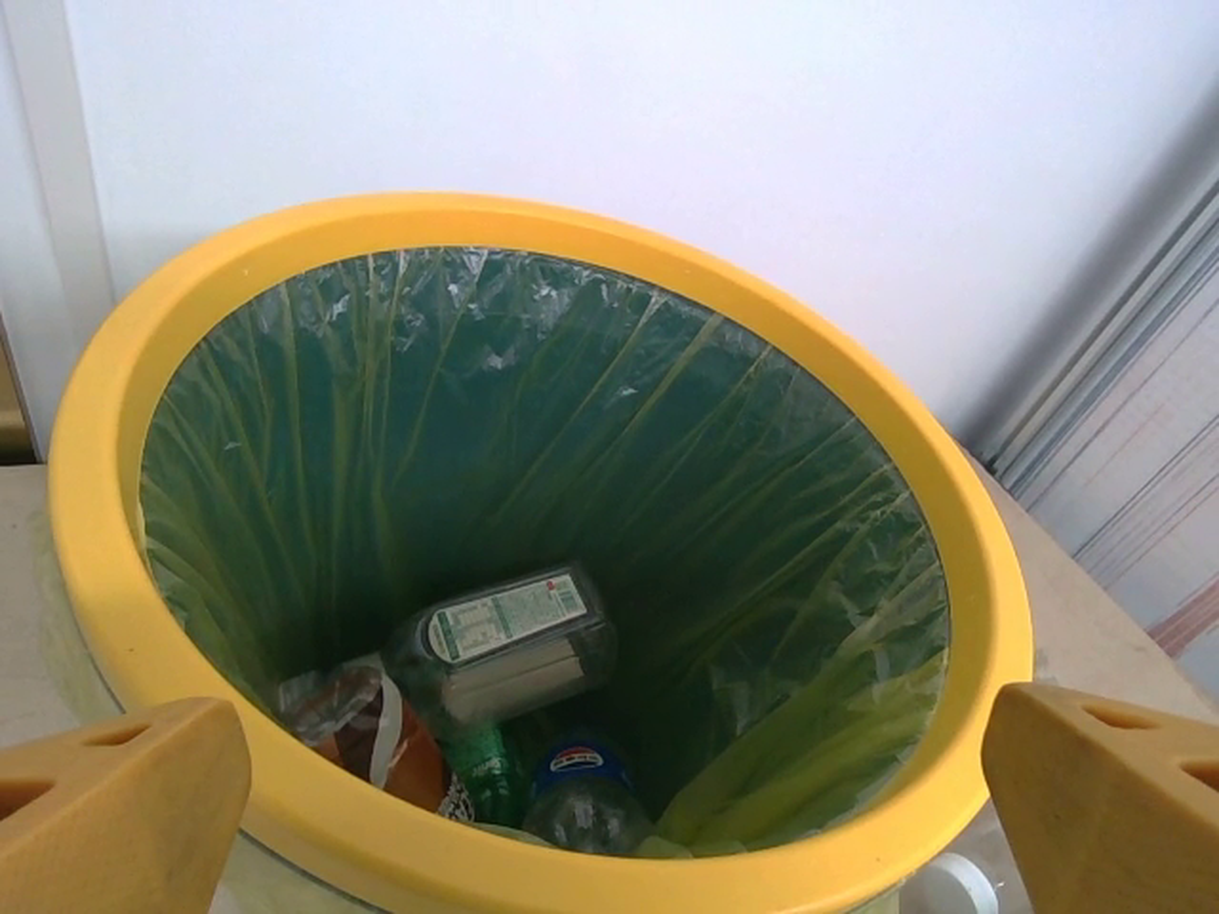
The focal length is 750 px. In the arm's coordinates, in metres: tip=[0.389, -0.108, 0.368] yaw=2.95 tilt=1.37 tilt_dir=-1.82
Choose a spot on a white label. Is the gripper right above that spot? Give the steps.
White label: at (499, 638)
Going straight down, the gripper lands at: (526, 885)
Offset right in the picture ≈ 0.007 m, after correcting for the viewing angle (in raw pixels, the point is left of the landing spot)
Offset up in the picture ≈ 0.179 m
Picture right, in the arm's axes = (cos(yaw), sin(yaw)) = (cos(2.95), sin(2.95)) = (-0.982, 0.190)
Picture up, in the arm's axes = (-sin(yaw), cos(yaw)) = (-0.190, -0.982)
Move = offset right × picture right + offset up × picture up = 0.007 × (-0.982, 0.190) + 0.179 × (-0.190, -0.982) = (-0.041, -0.174) m
New position = tip + move = (0.389, -0.108) + (-0.041, -0.174) = (0.348, -0.282) m
Length of the move = √((-0.041)² + (-0.174)²) = 0.179 m
Lined up (within 0.02 m)? 0.179 ≥ 0.02, so no
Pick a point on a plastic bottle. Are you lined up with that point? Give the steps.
Plastic bottle: at (581, 777)
Going straight down, the gripper lands at: (526, 885)
Offset right in the picture ≈ 0.058 m
Offset up in the picture ≈ 0.131 m
Picture right, in the arm's axes = (cos(yaw), sin(yaw)) = (cos(2.95), sin(2.95)) = (-0.982, 0.190)
Picture up, in the arm's axes = (-sin(yaw), cos(yaw)) = (-0.190, -0.982)
Move = offset right × picture right + offset up × picture up = 0.058 × (-0.982, 0.190) + 0.131 × (-0.190, -0.982) = (-0.082, -0.118) m
New position = tip + move = (0.389, -0.108) + (-0.082, -0.118) = (0.307, -0.226) m
Length of the move = √((-0.082)² + (-0.118)²) = 0.144 m
Lined up (within 0.02 m)? 0.144 ≥ 0.02, so no
